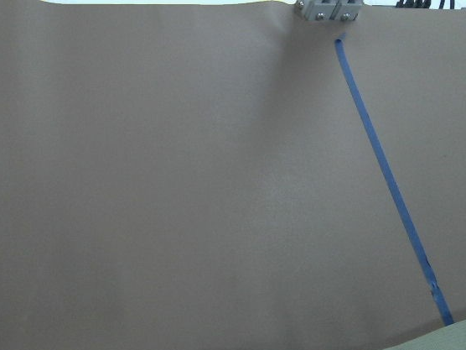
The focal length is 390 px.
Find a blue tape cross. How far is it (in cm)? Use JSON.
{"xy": [418, 248], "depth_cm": 35.0}
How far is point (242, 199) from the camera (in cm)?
34.6
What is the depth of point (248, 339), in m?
0.297
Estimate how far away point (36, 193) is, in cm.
32.1
